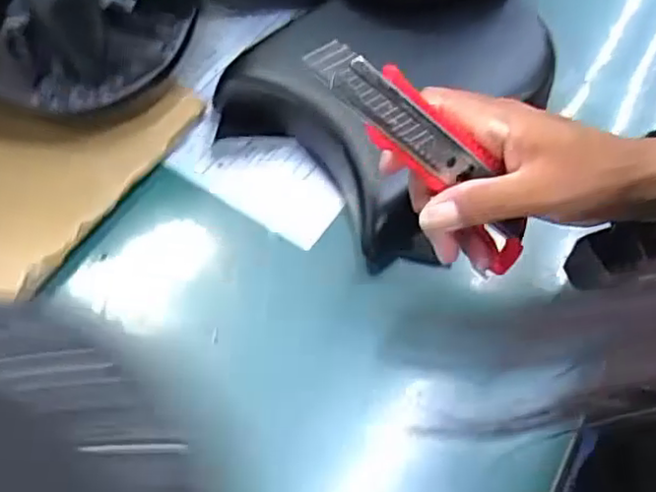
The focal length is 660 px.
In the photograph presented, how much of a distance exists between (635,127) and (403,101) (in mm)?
632

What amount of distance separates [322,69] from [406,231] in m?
0.173

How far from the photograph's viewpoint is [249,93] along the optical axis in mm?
460

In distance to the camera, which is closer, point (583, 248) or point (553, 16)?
point (583, 248)

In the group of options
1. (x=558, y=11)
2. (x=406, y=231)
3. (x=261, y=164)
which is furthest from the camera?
(x=558, y=11)

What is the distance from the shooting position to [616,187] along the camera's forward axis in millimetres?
318

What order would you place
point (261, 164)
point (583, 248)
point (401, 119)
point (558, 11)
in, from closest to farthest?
point (401, 119)
point (583, 248)
point (261, 164)
point (558, 11)

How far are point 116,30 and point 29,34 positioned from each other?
2.03 inches

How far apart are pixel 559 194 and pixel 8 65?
356 millimetres

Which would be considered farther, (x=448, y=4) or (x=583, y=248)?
(x=448, y=4)

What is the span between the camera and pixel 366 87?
0.932 feet

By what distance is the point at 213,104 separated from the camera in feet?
1.552

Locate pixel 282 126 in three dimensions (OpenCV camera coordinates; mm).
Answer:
(-32, -83, 462)

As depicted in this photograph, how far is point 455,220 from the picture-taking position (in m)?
0.315

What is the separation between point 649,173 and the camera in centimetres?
32.5

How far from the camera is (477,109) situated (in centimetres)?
31.7

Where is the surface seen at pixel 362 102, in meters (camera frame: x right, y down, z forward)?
(0.015, -0.061, 0.284)

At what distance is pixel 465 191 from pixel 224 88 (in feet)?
0.724

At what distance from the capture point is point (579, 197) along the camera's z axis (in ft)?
1.030

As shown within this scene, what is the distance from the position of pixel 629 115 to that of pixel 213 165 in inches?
22.81

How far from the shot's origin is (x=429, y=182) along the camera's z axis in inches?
12.68

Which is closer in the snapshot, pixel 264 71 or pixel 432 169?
pixel 432 169

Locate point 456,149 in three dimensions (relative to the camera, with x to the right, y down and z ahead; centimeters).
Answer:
(6.1, -4.6, 31.7)
